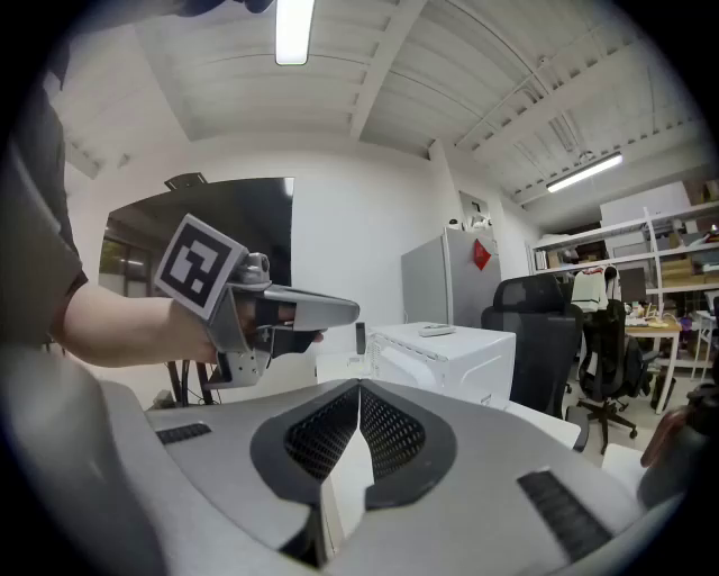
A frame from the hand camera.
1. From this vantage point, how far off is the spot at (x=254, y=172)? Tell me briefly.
Roughly 1111 millimetres.
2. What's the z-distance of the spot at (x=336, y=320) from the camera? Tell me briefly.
Estimated at 151 millimetres.
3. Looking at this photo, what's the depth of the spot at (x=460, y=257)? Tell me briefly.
877 millimetres or so.
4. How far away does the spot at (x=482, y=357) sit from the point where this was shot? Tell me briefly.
Roughly 325 millimetres from the viewpoint.
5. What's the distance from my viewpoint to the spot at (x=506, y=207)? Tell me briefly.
Estimated at 2074 millimetres.
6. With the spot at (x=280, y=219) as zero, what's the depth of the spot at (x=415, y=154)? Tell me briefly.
Just about 979 millimetres.
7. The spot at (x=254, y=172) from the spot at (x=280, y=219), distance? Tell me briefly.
It comes to 991 millimetres.
